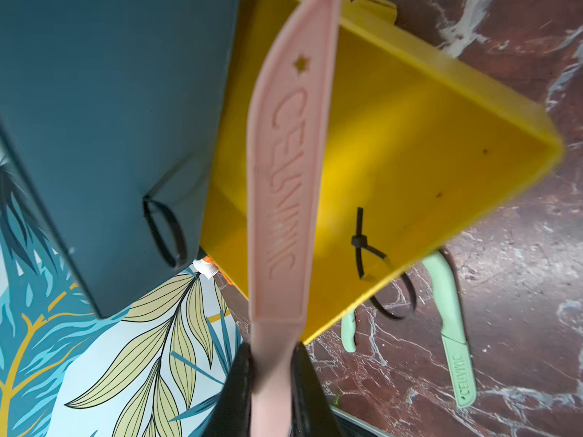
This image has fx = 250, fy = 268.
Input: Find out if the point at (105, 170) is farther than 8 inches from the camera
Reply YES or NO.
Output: NO
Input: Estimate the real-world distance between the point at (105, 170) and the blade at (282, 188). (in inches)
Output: Roughly 2.9 inches
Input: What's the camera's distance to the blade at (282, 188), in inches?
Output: Roughly 2.5 inches
